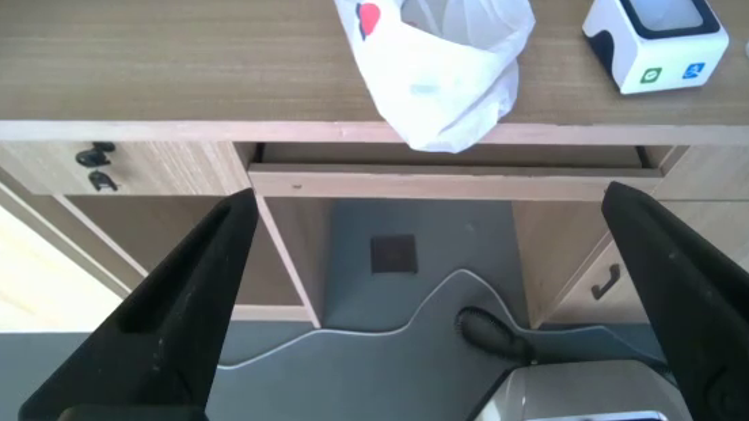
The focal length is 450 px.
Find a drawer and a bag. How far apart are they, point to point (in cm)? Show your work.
Drawer: pixel (152, 169), depth: about 52.2 cm
Bag: pixel (436, 21), depth: about 51.7 cm
Difference in the image plane: about 37.3 cm
Depth difference = 52.2 - 51.7 = 0.5 cm
Total distance = sqrt(difference in the image plane^2 + depth difference^2) = sqrt(37.3^2 + 0.5^2) = 37.3 cm
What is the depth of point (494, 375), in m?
0.981
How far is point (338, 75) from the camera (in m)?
0.475
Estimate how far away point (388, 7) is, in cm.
34.2
